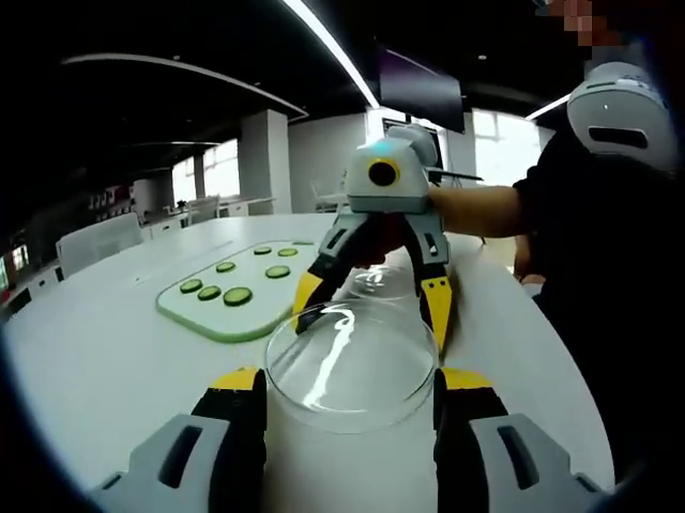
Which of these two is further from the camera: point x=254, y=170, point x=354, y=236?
point x=254, y=170

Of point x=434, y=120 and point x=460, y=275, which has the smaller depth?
point x=460, y=275

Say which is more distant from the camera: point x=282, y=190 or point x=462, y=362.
point x=282, y=190

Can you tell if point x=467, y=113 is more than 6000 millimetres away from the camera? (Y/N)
N

